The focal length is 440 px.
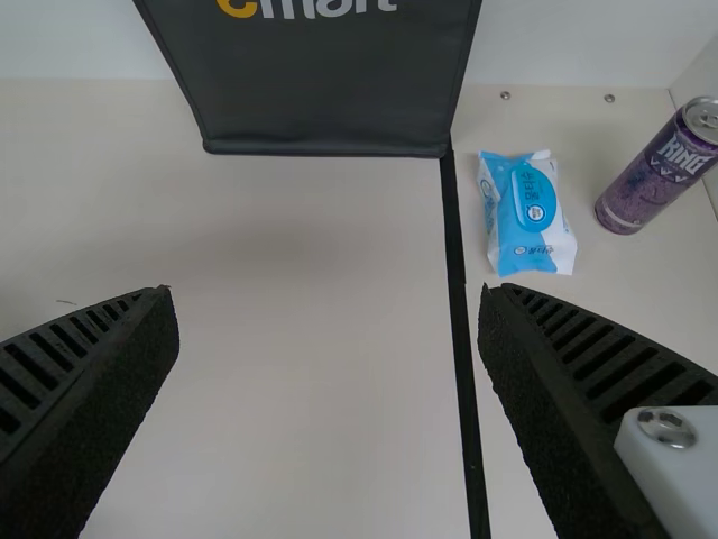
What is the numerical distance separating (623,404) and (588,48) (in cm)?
60.6

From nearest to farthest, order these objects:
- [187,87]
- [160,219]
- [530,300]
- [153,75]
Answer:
1. [530,300]
2. [187,87]
3. [160,219]
4. [153,75]

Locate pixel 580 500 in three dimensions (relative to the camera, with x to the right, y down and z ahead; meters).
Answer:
(0.033, 0.035, 0.066)

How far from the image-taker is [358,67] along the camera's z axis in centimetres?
42.4

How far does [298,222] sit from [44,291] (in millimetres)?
277

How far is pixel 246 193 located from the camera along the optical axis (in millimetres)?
511

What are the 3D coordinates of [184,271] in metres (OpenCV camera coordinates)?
(-0.188, 0.002, 0.471)

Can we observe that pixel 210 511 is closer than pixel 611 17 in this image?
Yes

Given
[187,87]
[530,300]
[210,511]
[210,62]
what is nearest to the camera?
[530,300]

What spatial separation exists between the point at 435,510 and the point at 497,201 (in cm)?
30.4

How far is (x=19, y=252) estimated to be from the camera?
1.566ft

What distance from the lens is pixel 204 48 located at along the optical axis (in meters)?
0.403

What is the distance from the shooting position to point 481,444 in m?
0.403

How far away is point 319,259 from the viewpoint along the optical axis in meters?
0.478

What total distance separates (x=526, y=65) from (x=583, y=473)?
61.0 cm

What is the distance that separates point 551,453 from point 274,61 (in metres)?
0.425

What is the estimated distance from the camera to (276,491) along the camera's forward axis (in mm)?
384

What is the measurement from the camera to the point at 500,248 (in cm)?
44.7

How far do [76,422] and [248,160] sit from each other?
495 mm

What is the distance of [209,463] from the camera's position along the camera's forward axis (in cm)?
39.3

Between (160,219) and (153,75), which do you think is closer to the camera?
(160,219)

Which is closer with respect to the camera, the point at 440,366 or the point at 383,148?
the point at 440,366

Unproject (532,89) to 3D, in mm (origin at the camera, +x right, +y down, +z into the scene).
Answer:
(232, -242, 589)
